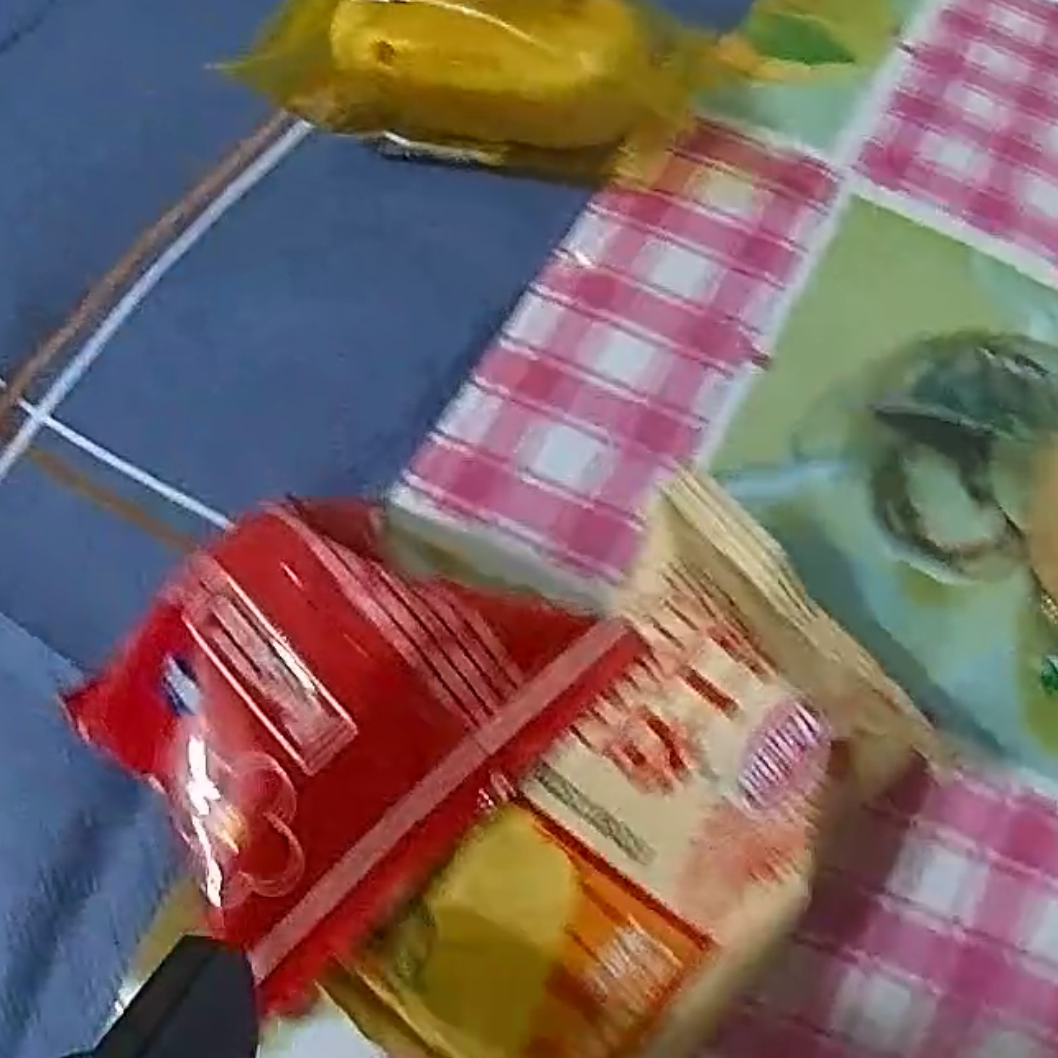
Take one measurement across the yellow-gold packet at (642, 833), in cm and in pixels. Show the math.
Physical size: about 4.4 cm
Endpoints: (542, 762), (786, 936)
Size in pixels = sqrt((786 - 542)^2 + (936 - 762)^2) = 300 px
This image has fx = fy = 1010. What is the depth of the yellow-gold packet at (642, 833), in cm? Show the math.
Distance from the camera = focal length * physical size / size in pixels = 1010 * 4.4 / 300 = 14.8 cm
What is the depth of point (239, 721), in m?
0.128
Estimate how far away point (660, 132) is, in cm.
22.2
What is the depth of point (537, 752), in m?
0.142
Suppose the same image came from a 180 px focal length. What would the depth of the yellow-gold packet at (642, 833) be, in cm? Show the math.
Distance from the camera = focal length * physical size / size in pixels = 180 * 4.4 / 300 = 2.6 cm
